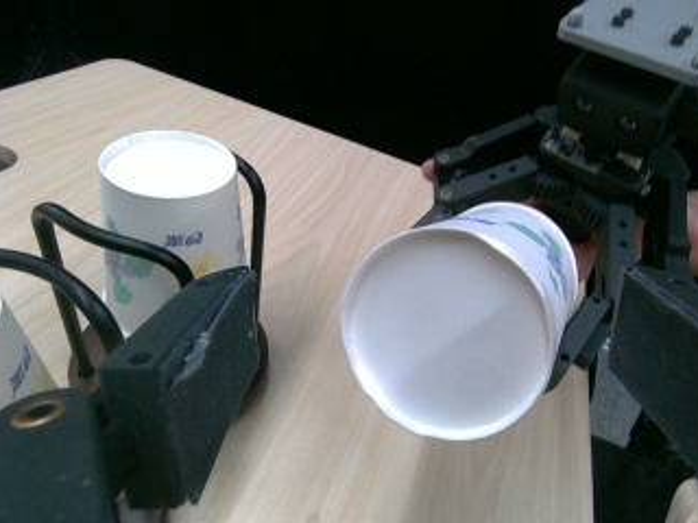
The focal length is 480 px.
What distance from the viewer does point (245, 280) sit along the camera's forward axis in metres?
0.095

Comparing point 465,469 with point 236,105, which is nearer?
point 465,469

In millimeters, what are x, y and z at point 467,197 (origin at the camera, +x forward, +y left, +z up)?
(199, -51, 27)

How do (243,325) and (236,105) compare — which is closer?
(243,325)

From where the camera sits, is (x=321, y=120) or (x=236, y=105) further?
(x=321, y=120)

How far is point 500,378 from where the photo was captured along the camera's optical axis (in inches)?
4.19

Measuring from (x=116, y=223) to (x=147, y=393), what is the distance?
0.495ft

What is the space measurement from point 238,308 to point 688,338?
77mm

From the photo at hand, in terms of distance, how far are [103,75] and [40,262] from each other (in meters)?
0.484

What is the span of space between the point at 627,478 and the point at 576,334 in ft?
1.017

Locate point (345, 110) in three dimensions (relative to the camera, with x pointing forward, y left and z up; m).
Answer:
(1.083, 0.006, 0.345)

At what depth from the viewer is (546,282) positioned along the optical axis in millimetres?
108

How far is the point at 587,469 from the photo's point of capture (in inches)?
11.30

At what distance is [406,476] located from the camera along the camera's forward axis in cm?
26.7

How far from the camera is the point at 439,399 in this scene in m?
0.113

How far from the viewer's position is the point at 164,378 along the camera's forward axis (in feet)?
0.220

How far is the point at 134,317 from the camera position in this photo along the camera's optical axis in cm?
22.3

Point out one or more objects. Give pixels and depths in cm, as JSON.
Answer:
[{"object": "cup", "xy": [461, 317], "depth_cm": 10.9}]
